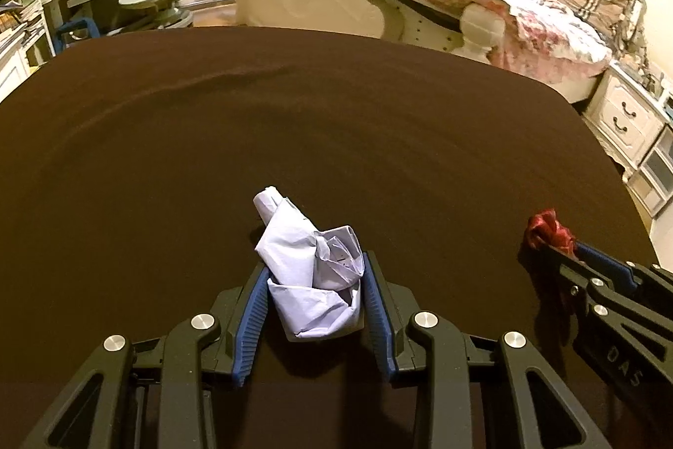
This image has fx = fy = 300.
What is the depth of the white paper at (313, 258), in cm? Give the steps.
Physical size ≈ 3.4 cm
Opposite edges: (271, 272), (358, 244)
Apparent size = √((358 − 271)² + (272 − 244)²) = 91 px
Depth = focal length × physical size / apparent size = 300 × 3.4 / 91 = 11.2 cm
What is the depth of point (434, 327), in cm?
7.1
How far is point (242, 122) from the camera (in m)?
0.201
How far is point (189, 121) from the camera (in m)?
0.200
